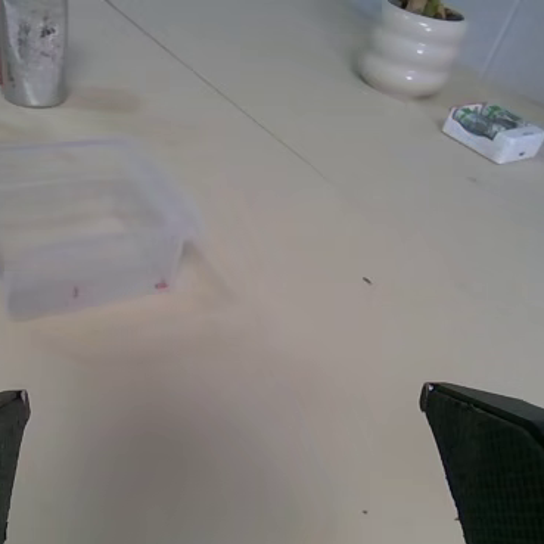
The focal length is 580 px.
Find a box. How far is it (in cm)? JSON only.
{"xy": [490, 128], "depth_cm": 52.5}
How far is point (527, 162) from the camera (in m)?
0.530
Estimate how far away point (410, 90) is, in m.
0.600
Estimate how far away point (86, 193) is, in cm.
37.1
